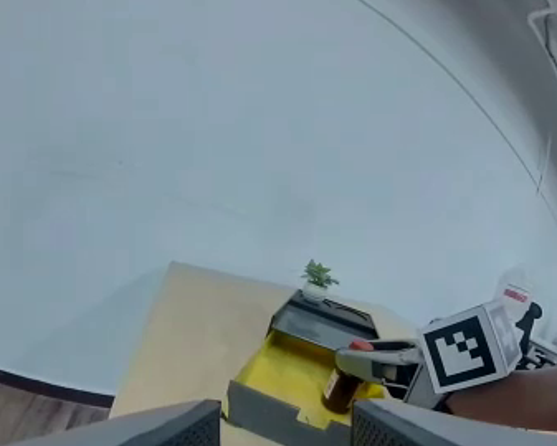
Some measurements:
closer to camera (point (x=430, y=344) vs point (x=266, y=251)) = Point (x=430, y=344)
closer to viewer point (x=466, y=245) vs point (x=210, y=78) = Point (x=210, y=78)
nearer to lens (point (x=63, y=199) / point (x=301, y=128)) = Point (x=63, y=199)
camera depth of point (x=103, y=405) = 80.9 cm
point (x=466, y=245) → point (x=63, y=199) length = 212.3 cm
